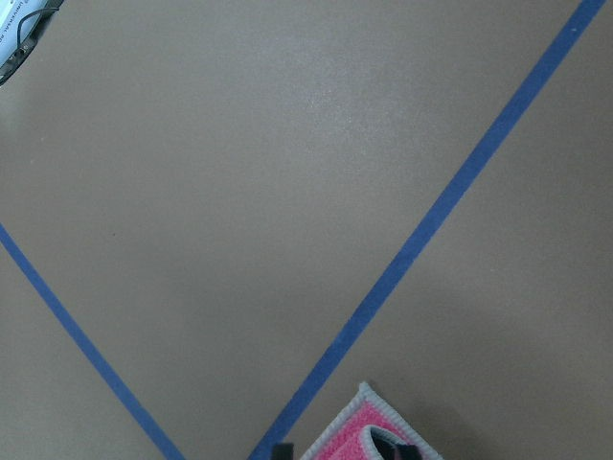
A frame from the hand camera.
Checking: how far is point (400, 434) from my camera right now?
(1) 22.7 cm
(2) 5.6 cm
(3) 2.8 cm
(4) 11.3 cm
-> (1)
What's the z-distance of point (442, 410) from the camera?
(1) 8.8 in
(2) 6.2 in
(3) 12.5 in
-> (1)
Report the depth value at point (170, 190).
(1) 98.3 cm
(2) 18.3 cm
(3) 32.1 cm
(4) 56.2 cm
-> (3)
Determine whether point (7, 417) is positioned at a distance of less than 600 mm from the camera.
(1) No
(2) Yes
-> (2)
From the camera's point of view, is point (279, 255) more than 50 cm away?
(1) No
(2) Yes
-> (1)
